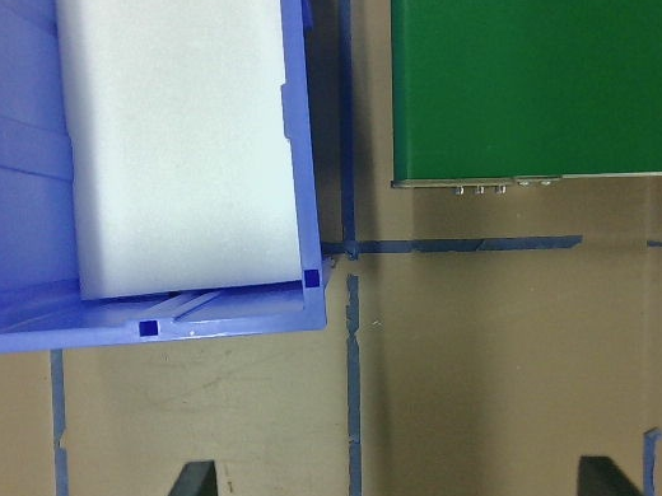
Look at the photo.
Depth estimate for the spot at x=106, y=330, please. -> Roughly 0.340m.
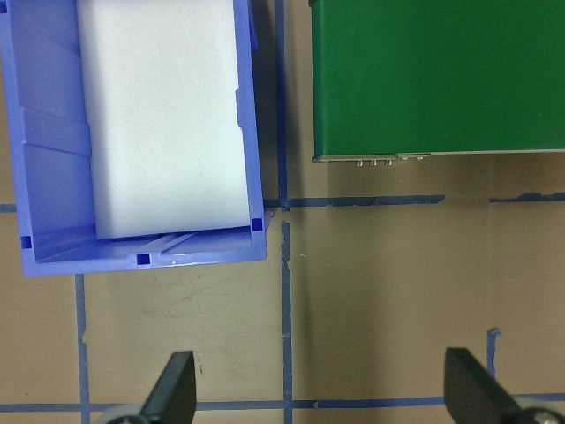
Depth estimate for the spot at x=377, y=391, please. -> Roughly 0.480m.
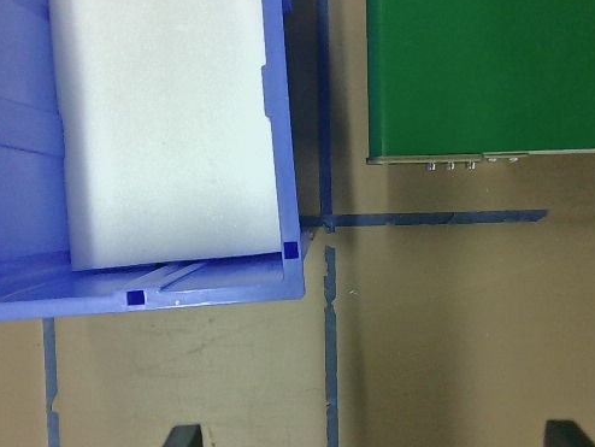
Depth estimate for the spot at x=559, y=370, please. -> Roughly 0.458m.
